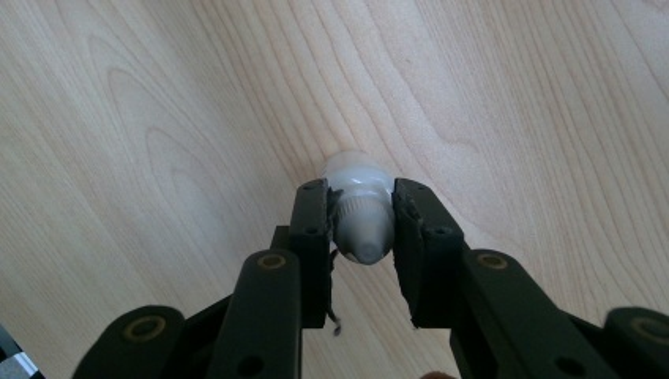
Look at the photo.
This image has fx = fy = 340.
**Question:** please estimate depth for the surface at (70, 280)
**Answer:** 6.8 in

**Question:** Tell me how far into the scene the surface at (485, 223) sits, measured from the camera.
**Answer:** 6.6 in

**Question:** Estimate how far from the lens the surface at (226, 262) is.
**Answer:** 6.8 in

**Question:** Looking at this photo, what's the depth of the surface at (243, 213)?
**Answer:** 6.5 in

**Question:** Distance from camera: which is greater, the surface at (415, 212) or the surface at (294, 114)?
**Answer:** The surface at (294, 114)

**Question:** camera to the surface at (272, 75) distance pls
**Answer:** 6.0 in

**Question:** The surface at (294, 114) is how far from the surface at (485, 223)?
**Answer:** 4.1 in

